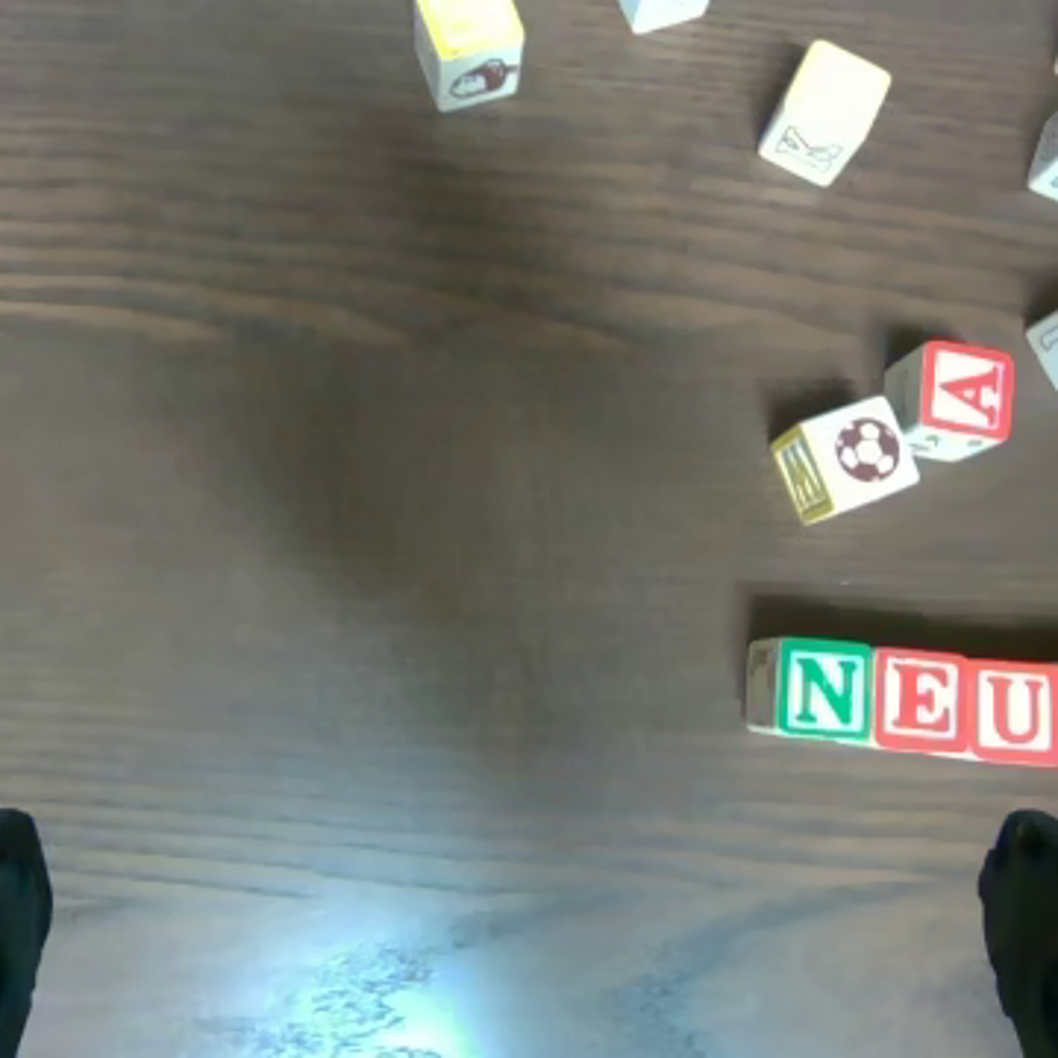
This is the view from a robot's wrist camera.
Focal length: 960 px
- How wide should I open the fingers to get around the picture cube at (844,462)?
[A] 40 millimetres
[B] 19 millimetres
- A
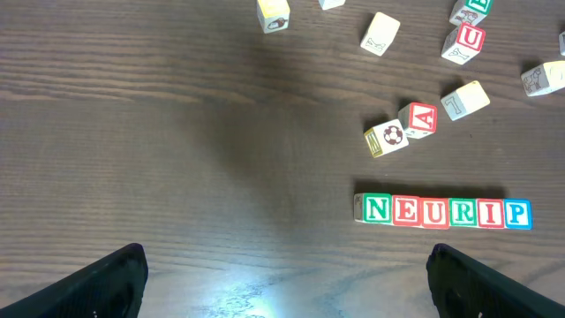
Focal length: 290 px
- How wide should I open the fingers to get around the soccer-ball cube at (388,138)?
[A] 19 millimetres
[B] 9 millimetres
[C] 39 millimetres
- C
